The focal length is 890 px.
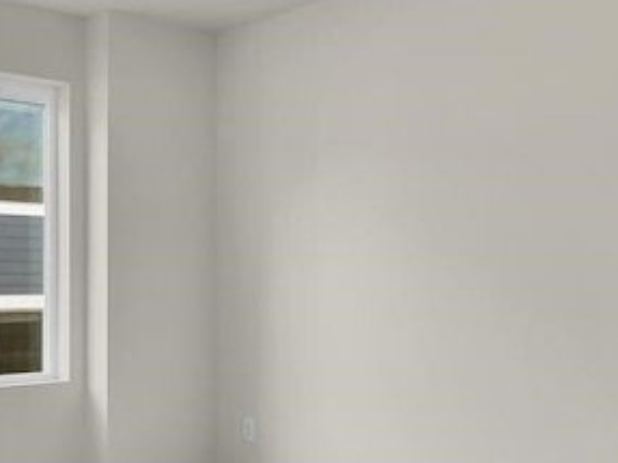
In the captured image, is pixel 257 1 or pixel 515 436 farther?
pixel 257 1

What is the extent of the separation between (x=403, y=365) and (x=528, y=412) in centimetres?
65

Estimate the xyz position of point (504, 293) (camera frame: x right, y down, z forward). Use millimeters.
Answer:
(791, 259, 3748)

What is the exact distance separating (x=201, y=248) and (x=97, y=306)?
0.72 m

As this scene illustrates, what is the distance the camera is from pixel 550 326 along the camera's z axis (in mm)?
3603

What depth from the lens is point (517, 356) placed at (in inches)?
145

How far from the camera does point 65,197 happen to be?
4648 millimetres

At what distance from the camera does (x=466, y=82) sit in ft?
12.9

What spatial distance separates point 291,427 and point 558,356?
156 centimetres

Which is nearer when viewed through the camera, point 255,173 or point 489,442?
point 489,442

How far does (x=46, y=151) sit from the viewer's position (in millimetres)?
4675

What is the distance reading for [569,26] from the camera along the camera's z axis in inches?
142

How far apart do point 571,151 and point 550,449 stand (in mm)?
1158

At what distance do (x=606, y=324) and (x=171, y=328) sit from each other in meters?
2.31

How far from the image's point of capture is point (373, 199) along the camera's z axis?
169 inches

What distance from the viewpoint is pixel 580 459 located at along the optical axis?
3.48 metres

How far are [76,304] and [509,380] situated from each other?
7.39 ft

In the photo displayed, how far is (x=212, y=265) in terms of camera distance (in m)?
5.04

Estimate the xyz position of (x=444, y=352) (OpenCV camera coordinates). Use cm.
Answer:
(58, 53, 394)

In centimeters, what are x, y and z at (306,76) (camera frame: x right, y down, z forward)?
(-2, -79, 462)

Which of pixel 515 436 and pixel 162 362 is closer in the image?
pixel 515 436
